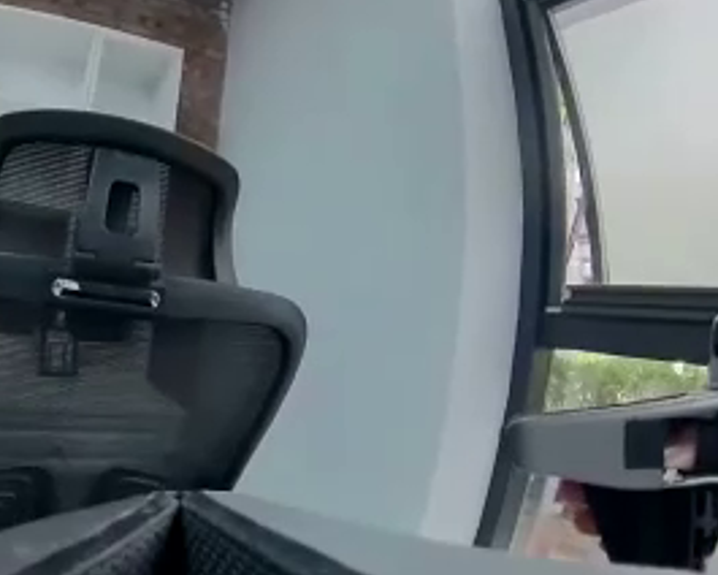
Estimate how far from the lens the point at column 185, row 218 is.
16.9 in
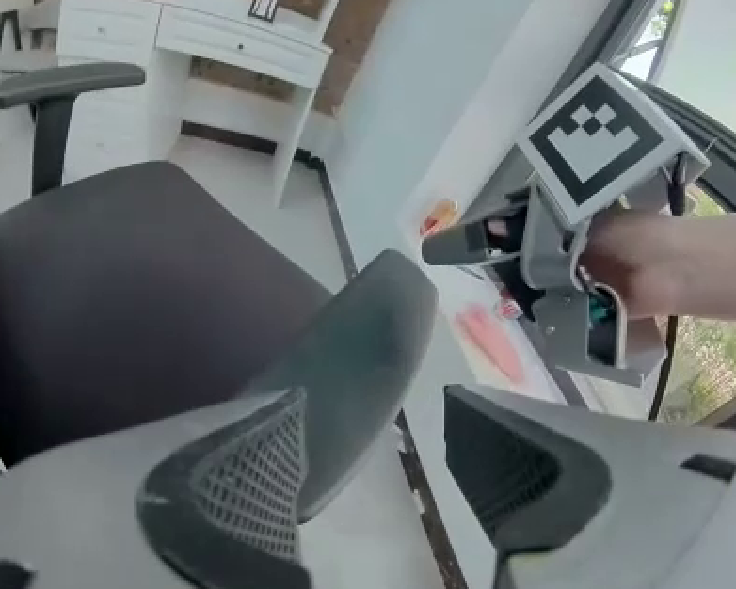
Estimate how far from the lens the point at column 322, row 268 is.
47.8 in
